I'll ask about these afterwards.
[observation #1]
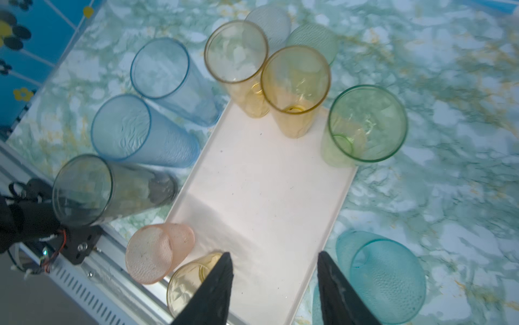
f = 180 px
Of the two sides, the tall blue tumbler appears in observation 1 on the left.
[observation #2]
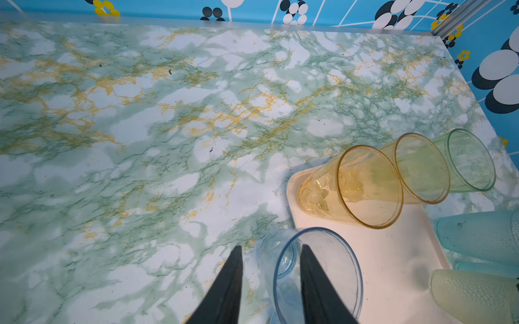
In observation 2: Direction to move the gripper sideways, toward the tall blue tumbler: right.
